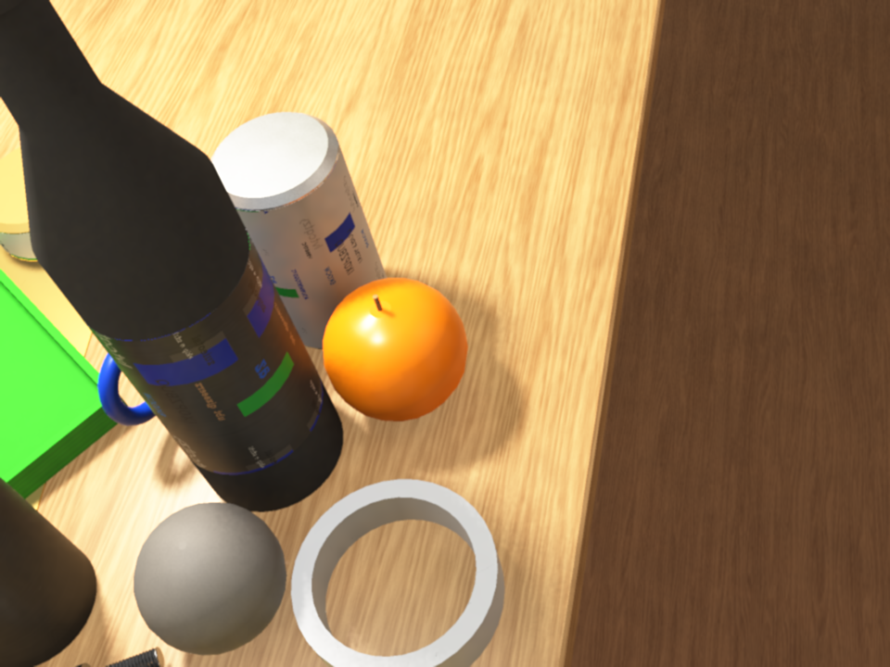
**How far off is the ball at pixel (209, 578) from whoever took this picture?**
Somewhere near 43.7 cm.

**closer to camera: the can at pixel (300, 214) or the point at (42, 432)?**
Going with the can at pixel (300, 214).

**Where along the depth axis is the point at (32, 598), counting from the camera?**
It's about 46.5 cm away.

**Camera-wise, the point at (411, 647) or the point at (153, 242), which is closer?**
The point at (153, 242) sits closer.

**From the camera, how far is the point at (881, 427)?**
Maybe 132.3 cm.

